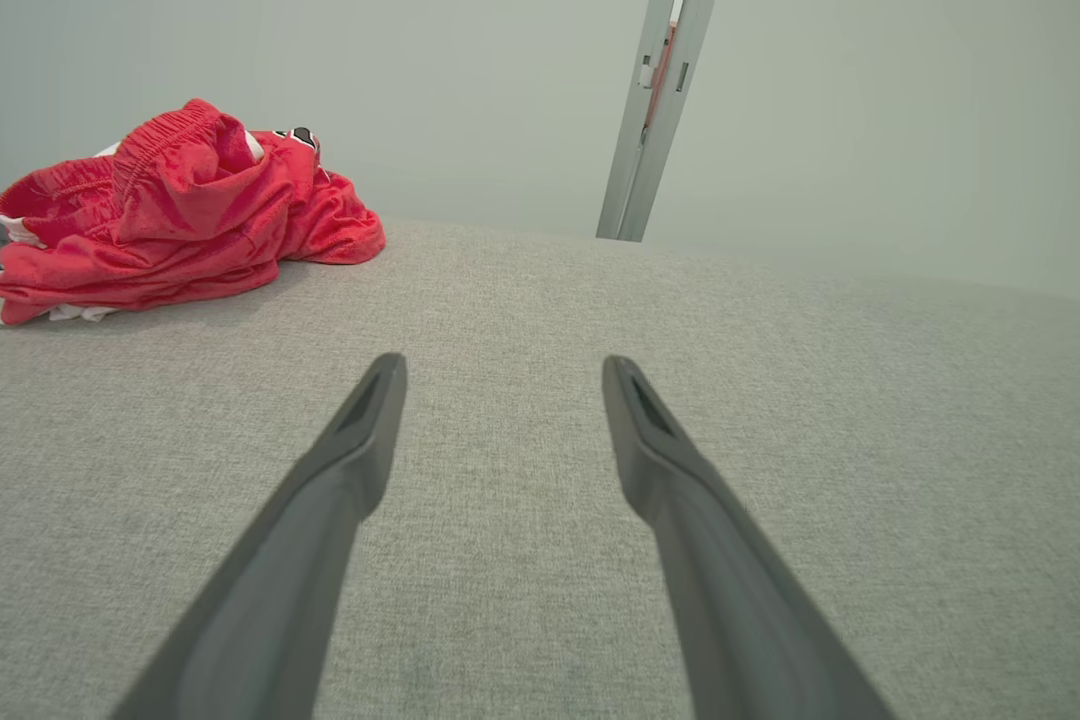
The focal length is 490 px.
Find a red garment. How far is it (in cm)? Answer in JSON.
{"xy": [166, 221], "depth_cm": 25.0}
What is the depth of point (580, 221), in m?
0.76
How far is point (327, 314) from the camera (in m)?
0.30
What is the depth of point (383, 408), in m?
0.09
